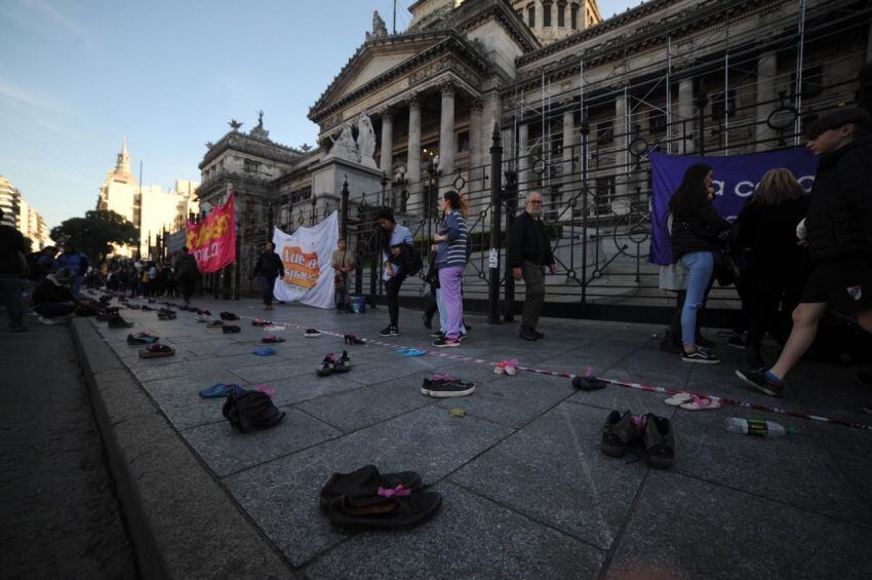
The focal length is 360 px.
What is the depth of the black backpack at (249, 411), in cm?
213.5
